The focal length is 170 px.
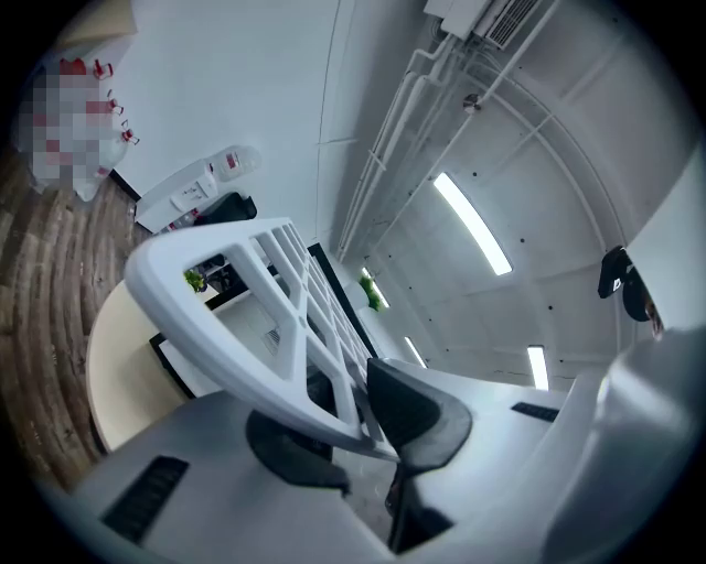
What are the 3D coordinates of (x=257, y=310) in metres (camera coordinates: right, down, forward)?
(-0.294, 0.088, 0.468)

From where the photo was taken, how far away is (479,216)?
135.1 centimetres

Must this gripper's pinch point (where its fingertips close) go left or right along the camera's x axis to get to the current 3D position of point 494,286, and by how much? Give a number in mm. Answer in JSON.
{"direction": "right", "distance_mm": 2304}

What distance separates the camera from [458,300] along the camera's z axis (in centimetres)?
308.6

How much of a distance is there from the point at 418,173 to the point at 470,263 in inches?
70.27

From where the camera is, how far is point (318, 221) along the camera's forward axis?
323.0cm

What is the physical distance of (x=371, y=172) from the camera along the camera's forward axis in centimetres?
239.7

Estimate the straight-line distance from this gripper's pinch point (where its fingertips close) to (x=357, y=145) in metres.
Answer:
2.586

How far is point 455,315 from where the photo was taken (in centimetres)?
330.7

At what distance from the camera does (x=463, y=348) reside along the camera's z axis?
10.780 feet

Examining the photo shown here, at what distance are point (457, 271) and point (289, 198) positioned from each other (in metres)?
3.182

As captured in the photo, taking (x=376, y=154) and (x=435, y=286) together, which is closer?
(x=376, y=154)

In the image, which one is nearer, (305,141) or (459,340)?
(305,141)

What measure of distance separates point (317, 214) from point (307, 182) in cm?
85.3

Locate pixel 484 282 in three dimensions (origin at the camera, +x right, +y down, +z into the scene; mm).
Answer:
(2233, 18, 2397)

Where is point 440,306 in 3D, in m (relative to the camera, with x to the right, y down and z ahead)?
(2.071, 0.601, 3.652)

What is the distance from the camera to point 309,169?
1935mm

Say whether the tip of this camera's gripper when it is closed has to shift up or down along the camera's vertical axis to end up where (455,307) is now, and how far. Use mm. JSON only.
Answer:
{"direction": "down", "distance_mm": 516}

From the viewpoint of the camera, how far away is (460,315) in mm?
3148

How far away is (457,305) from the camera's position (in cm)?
315.3

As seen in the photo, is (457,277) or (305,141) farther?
(457,277)

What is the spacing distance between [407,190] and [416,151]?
1221 mm

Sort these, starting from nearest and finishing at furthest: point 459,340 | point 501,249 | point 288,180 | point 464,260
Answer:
1. point 501,249
2. point 288,180
3. point 464,260
4. point 459,340

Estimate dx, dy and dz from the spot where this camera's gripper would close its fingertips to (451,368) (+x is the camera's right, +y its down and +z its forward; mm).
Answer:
(2707, 2353, 3781)

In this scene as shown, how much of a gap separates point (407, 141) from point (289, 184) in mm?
1644

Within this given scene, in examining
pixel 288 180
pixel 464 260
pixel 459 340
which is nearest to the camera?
pixel 288 180

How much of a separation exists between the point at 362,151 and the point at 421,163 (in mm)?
999
